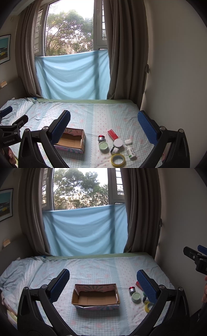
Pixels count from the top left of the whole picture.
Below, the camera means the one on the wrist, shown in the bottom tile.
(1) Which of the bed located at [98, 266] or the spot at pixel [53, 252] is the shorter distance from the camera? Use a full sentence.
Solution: Of the two, the bed located at [98, 266] and the spot at pixel [53, 252], the one nearest the camera is the bed located at [98, 266].
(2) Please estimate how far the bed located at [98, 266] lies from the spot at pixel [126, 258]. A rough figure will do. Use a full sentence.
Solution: The bed located at [98, 266] and the spot at pixel [126, 258] are 35 centimetres apart.
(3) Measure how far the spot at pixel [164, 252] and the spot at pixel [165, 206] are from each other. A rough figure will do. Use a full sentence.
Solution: From the spot at pixel [164, 252] to the spot at pixel [165, 206] it is 61 centimetres.
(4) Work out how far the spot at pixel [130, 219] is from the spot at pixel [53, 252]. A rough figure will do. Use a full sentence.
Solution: The direct distance between the spot at pixel [130, 219] and the spot at pixel [53, 252] works out to 140 centimetres.
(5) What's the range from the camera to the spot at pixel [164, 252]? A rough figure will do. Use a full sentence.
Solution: The range from the camera to the spot at pixel [164, 252] is 83 centimetres.
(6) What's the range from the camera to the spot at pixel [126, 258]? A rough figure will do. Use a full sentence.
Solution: The spot at pixel [126, 258] appears at a camera distance of 93 centimetres.
